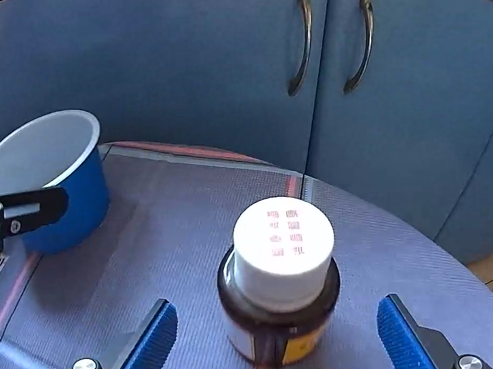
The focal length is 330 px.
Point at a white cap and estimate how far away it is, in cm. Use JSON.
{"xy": [281, 236], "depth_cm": 9.4}
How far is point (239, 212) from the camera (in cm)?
19.1
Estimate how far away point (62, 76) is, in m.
0.21
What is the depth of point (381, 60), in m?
0.31
